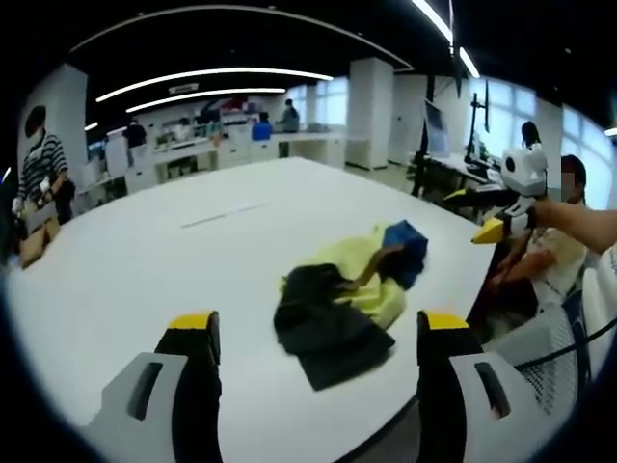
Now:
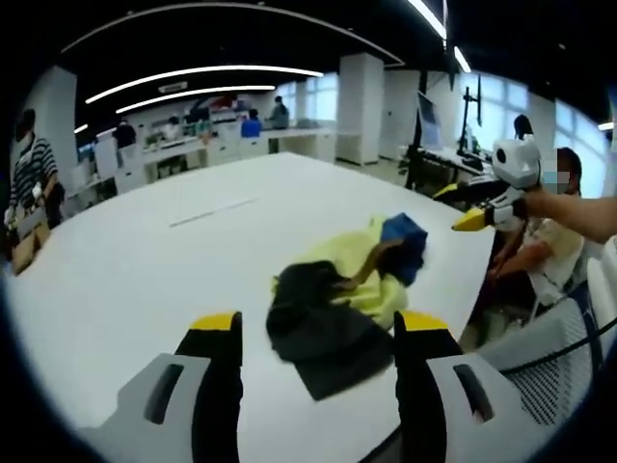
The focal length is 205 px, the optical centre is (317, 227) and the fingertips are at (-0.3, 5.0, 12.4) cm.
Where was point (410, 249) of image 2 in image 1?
[410, 254]
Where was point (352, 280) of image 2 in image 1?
[354, 282]
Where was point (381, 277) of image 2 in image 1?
[381, 280]
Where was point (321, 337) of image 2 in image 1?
[322, 333]
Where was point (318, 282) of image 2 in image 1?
[322, 283]
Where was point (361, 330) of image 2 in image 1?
[358, 328]
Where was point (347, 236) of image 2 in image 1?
[352, 241]
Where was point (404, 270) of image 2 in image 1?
[404, 274]
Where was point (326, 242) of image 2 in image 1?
[332, 246]
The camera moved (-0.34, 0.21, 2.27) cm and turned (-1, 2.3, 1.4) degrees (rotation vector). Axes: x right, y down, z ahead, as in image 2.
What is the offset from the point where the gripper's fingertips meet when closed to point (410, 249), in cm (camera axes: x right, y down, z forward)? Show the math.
In image 1: (410, 254)
Lens distortion: small
Without the rotation = (410, 254) rotated by (1, -2.3, -1.4) degrees = (401, 248)
Shift in x = 401 - 410 = -9 px, too small to triangulate
Depth: about 30.6 cm
Right of the camera: about 15.1 cm
Down from the camera: about 3.5 cm
Offset = (right, down, depth) - fingertips = (15.1, 3.5, 30.6) - (-0.3, 5.0, 12.4) = (15.4, -1.5, 18.2) cm
Would the fingertips close on that exact spot? no
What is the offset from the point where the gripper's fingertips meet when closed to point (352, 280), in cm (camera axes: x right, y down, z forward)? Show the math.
In image 1: (354, 282)
Lens distortion: small
Without the rotation = (354, 282) rotated by (1, -2.3, -1.4) degrees = (347, 277)
Shift in x = 347 - 352 = -5 px, too small to triangulate
Depth: about 27.9 cm
Right of the camera: about 5.0 cm
Down from the camera: about 7.4 cm
Offset = (right, down, depth) - fingertips = (5.0, 7.4, 27.9) - (-0.3, 5.0, 12.4) = (5.3, 2.4, 15.5) cm
Would the fingertips close on that exact spot? no
